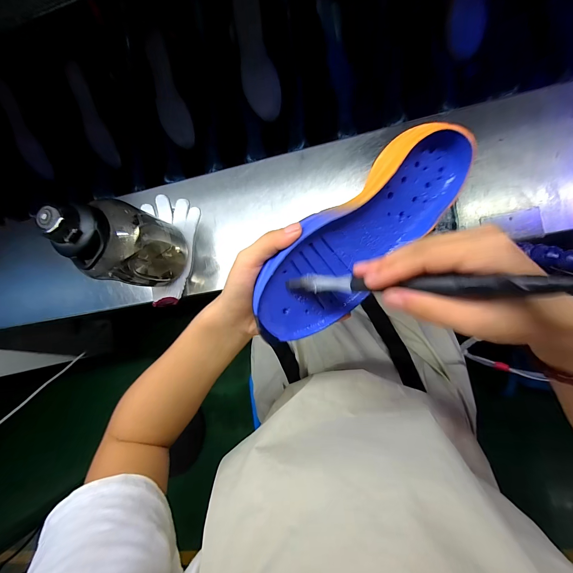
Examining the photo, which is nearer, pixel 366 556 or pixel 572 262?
pixel 366 556

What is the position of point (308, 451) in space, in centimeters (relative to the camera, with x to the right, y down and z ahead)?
(1.7, 12.4, 20.8)

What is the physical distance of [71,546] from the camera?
0.568 ft

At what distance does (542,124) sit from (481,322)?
1.646 ft

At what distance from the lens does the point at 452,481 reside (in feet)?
0.587

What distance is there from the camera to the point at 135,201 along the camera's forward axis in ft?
1.894

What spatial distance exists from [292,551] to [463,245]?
18.8 cm

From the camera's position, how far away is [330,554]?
13.8 cm

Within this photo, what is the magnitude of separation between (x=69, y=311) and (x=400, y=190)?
2.249 ft

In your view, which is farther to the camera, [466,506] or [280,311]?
[280,311]

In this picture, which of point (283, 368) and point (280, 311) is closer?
point (280, 311)

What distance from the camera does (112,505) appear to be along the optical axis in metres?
0.197

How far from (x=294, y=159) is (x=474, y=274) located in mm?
443

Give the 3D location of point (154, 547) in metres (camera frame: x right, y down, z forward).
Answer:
(-0.087, 0.171, 0.181)

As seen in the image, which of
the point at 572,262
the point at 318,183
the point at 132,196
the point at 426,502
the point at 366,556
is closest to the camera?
the point at 366,556

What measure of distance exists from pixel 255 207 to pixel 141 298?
0.300m

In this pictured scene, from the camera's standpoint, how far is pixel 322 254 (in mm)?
245

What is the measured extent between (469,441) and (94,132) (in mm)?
899

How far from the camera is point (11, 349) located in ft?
2.892

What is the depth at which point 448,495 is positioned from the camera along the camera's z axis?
0.169 meters

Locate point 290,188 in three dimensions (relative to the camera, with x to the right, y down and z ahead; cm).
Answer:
(0.8, -18.5, 52.2)

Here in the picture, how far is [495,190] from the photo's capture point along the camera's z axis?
0.458 metres

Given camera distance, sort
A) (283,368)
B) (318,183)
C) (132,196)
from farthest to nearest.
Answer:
(132,196), (318,183), (283,368)
